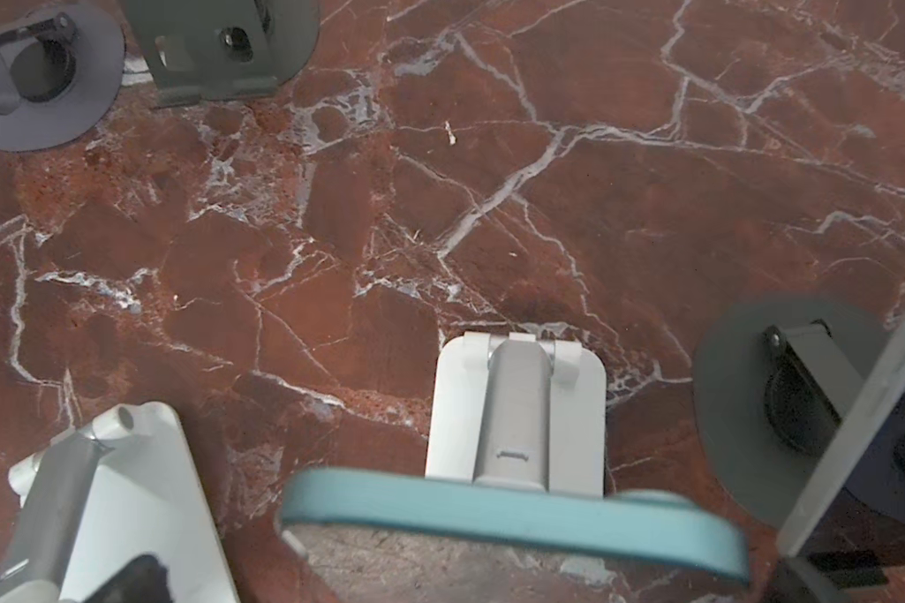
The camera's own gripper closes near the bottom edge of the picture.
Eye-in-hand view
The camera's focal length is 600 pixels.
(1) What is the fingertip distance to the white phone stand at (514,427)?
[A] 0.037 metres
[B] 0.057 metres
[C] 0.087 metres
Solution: [C] 0.087 metres
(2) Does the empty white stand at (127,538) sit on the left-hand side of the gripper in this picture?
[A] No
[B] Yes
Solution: [B] Yes
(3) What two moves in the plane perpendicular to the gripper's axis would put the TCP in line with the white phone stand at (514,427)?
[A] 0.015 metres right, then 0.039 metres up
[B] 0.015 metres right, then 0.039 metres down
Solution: [B] 0.015 metres right, then 0.039 metres down
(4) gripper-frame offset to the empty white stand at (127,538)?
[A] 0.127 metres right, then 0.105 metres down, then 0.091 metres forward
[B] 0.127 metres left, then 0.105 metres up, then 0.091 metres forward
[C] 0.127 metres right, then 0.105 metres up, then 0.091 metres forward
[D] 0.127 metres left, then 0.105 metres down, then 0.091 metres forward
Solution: [D] 0.127 metres left, then 0.105 metres down, then 0.091 metres forward
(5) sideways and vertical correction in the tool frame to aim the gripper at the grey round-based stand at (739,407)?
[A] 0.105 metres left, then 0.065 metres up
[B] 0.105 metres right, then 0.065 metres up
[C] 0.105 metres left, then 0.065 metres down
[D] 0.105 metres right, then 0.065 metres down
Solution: [D] 0.105 metres right, then 0.065 metres down
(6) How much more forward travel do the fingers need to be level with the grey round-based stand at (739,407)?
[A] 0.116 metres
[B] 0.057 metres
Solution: [A] 0.116 metres
